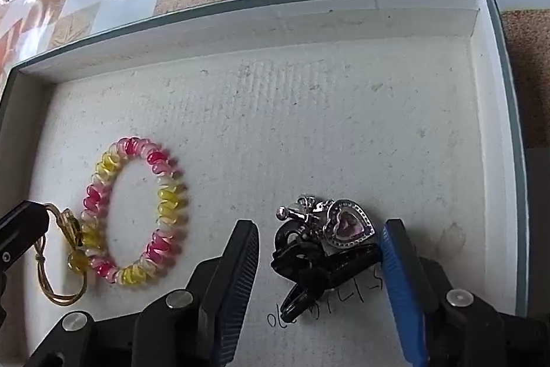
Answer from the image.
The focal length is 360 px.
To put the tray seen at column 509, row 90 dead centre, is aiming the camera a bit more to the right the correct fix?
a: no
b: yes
b
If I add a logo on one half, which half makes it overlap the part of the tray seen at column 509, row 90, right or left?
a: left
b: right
b
